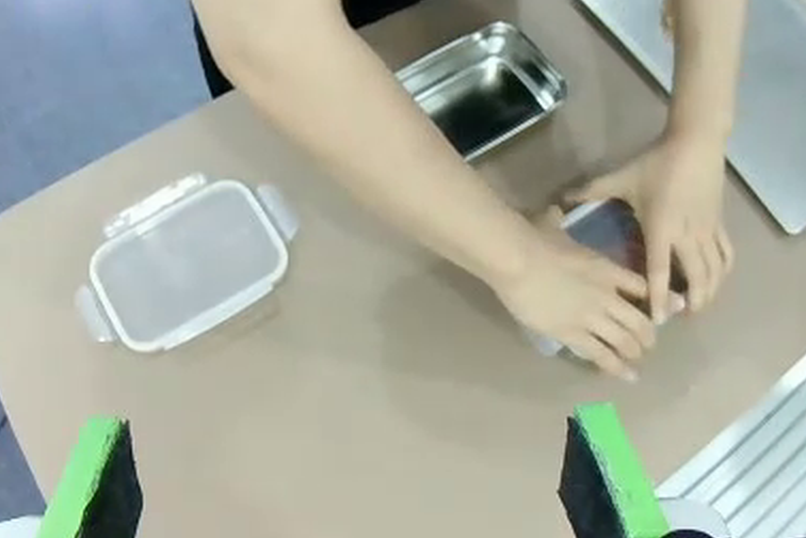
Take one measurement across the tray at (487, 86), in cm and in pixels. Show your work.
Real size ≈ 12.2 cm
Opposite edges: (457, 39), (515, 134)
Apparent size = sqrt((515 - 457)^2 + (134 - 39)^2) = 111 px
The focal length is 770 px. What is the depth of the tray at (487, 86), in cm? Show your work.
Depth = focal length * real size / apparent size = 770 * 12.2 / 111 = 84.6 cm
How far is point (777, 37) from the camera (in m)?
0.90
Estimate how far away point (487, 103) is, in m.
0.85
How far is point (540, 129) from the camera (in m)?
0.84
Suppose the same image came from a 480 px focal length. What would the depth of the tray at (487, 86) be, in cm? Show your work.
Depth = focal length * real size / apparent size = 480 * 12.2 / 111 = 52.8 cm
